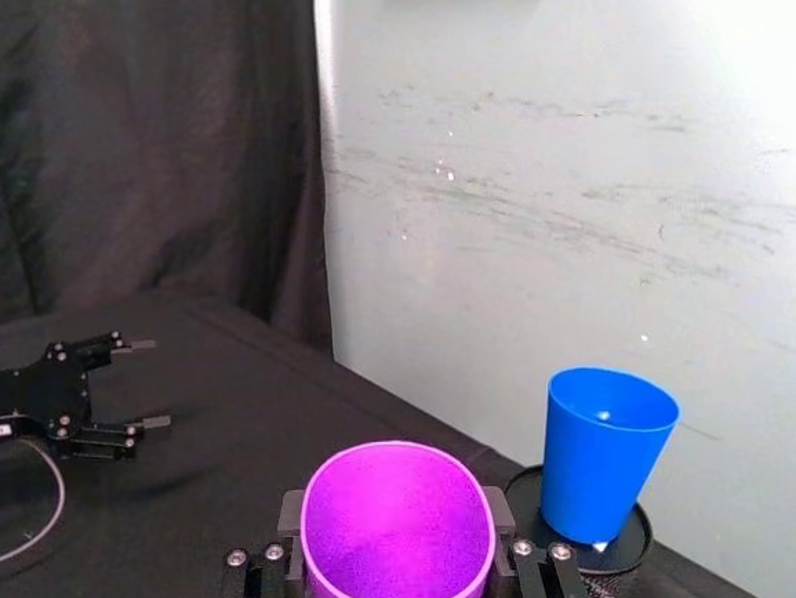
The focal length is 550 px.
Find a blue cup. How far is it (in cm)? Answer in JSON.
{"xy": [603, 453], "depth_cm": 26.2}
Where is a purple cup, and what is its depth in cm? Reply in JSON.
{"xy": [395, 539], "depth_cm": 17.0}
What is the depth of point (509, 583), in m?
0.14
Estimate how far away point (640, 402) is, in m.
0.30
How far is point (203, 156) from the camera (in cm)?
83.3
